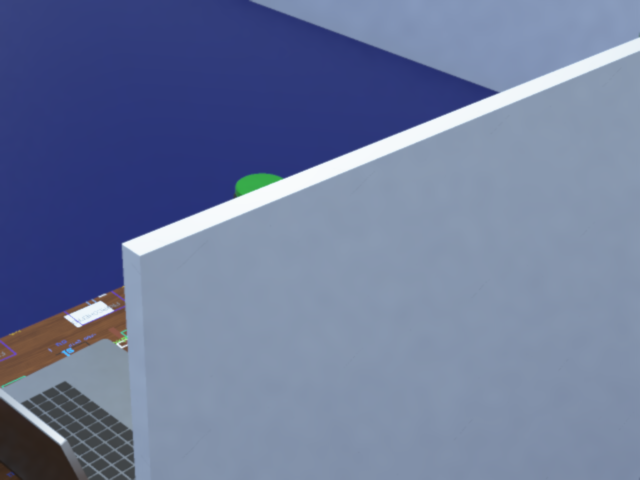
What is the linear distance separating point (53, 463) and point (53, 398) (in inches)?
12.35

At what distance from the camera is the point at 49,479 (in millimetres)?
1267

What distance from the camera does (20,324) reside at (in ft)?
9.925

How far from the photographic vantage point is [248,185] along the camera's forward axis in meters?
1.794

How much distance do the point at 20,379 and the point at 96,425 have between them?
0.469ft

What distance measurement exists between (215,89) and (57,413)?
2.973 m

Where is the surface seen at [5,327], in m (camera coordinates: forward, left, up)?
(3.011, 0.791, -0.220)

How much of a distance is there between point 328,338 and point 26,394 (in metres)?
0.670

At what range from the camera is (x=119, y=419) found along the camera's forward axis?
1.474 meters

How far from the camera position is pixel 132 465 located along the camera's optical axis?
55.18 inches

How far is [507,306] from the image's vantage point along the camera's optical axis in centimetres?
115.5

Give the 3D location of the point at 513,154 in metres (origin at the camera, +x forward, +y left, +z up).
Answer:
(1.055, -0.171, 0.075)

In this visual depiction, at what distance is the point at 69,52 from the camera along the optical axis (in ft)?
15.132

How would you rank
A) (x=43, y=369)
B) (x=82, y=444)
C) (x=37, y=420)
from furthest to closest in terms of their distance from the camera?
(x=43, y=369)
(x=82, y=444)
(x=37, y=420)

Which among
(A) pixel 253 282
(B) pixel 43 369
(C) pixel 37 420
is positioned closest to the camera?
(A) pixel 253 282

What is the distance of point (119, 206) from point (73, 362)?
203.6 cm

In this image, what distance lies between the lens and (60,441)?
112.5 cm

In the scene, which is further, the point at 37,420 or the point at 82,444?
the point at 82,444

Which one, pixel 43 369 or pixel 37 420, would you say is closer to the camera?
pixel 37 420

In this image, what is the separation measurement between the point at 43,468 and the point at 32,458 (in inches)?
0.72

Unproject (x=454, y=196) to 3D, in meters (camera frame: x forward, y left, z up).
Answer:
(1.016, -0.114, 0.037)

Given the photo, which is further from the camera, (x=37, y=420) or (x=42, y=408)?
(x=42, y=408)

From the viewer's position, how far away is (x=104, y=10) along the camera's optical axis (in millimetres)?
5030
